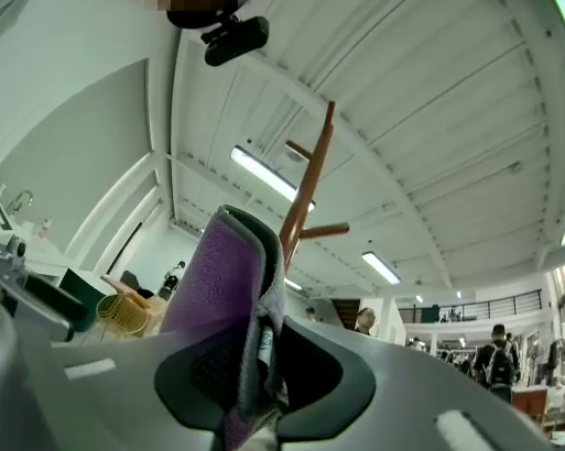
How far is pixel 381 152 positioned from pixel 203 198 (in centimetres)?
327.8

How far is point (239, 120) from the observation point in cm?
171.9

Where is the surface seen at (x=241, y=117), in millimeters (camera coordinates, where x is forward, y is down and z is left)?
(1674, -1232, 441)

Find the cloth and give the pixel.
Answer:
(220, 290)

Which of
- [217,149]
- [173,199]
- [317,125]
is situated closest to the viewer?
[317,125]

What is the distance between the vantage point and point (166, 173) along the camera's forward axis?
2723 mm

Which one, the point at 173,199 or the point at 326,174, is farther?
the point at 173,199

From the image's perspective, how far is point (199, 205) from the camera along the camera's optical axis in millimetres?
3640

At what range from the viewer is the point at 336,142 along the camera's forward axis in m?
1.593

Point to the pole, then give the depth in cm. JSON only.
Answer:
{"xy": [305, 185], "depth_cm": 32.0}

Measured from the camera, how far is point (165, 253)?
384.8 cm

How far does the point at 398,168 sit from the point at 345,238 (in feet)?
4.918

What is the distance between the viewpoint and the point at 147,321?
1843 millimetres

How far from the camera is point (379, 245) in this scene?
8.629ft

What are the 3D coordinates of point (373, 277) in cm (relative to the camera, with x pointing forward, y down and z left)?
(355.7, 120.0, -216.3)

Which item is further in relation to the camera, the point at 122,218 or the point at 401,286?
the point at 401,286

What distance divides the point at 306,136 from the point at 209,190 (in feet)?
7.440

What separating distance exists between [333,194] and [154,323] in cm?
354.3

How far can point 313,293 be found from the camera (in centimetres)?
482.6
